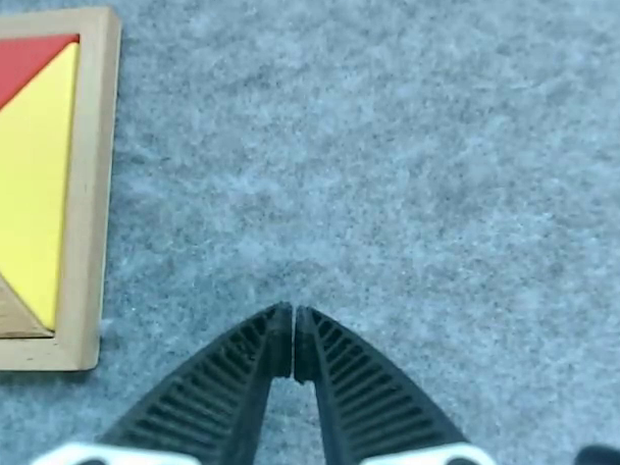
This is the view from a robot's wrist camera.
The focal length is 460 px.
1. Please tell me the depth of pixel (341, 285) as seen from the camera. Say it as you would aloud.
One hundred thirty-nine millimetres
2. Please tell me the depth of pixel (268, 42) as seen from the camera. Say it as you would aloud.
One hundred fifty-six millimetres
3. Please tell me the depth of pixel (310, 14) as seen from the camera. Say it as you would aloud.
One hundred fifty-seven millimetres
